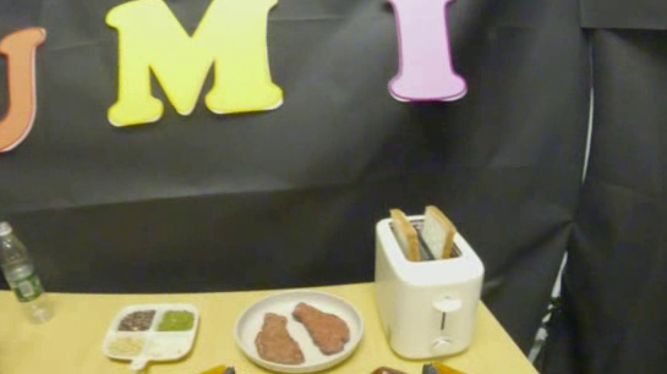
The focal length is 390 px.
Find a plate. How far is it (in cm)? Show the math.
Location: (278, 302)
Edges: (235, 333), (362, 333)
Apparent span = 362 − 235 = 127 px
Real span ≈ 20.4 cm
Depth = focal length × real span / apparent span = 390 × 20.4 / 127 = 62.6 cm
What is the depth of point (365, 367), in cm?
54.1
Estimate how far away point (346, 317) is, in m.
0.636
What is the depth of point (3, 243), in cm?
54.8
